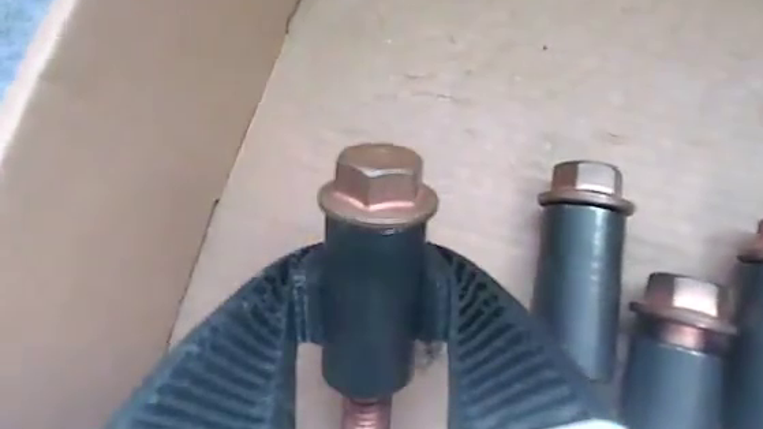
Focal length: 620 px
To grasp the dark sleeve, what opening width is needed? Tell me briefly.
Best guess: 19 millimetres.
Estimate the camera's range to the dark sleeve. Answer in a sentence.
It's about 110 millimetres away.
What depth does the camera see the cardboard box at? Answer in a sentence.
Its depth is about 139 millimetres.
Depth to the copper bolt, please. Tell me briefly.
Depth: 105 millimetres.
